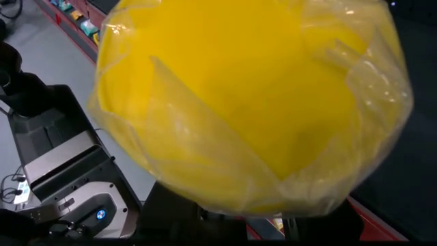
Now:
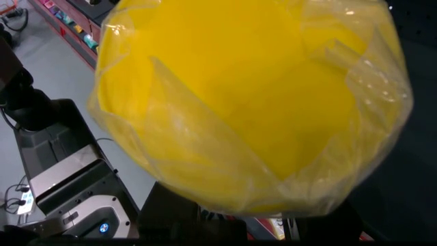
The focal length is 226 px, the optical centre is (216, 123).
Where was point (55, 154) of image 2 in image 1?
[50, 140]
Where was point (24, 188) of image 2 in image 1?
[20, 178]
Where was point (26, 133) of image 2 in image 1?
[21, 119]
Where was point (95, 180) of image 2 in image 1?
[92, 166]
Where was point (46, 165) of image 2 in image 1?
[41, 150]
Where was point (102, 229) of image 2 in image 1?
[98, 215]
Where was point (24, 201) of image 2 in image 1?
[20, 191]
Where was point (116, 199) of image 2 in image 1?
[113, 185]
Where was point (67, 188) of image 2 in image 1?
[63, 175]
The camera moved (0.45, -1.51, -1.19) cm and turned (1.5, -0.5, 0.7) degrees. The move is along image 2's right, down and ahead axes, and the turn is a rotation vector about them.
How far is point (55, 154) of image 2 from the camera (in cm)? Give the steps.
Same point in image 1: (50, 140)
Lens distortion: small
Without the rotation = (50, 140) rotated by (-1.5, 0.5, -0.7) degrees = (53, 148)
Parallax in y = 148 - 154 = -6 px, too small to triangulate
Depth ≈ 50.8 cm
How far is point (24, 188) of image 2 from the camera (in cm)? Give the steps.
Same point in image 1: (20, 178)
Lens distortion: small
Without the rotation = (20, 178) rotated by (-1.5, 0.5, -0.7) degrees = (23, 186)
Parallax in y = 186 - 188 = -2 px, too small to triangulate
Depth ≈ 140.8 cm
